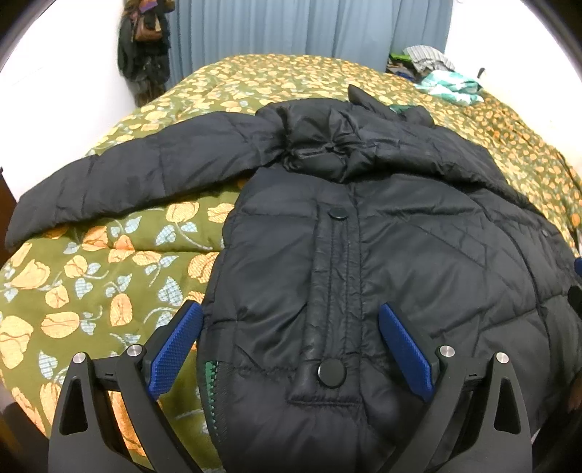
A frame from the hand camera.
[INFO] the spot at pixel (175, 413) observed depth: 8.5 cm.
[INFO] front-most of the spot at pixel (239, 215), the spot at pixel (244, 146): The spot at pixel (239, 215).
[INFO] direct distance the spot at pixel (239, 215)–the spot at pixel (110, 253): 14.0 cm.
